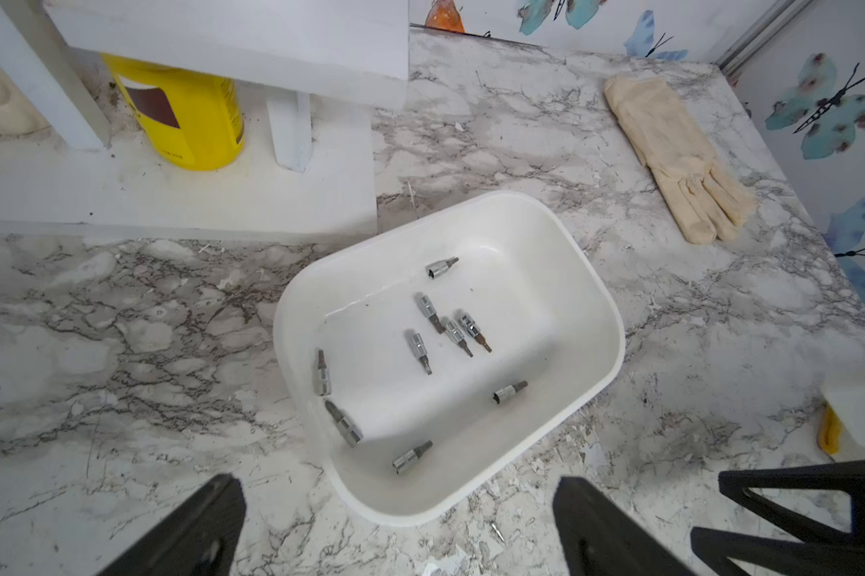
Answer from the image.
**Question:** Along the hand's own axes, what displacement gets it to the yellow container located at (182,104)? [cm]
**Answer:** 14.1 centimeters to the left, 9.9 centimeters up, 18.9 centimeters forward

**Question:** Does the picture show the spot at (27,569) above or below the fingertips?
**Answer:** below

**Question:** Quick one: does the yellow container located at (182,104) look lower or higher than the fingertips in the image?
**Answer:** higher

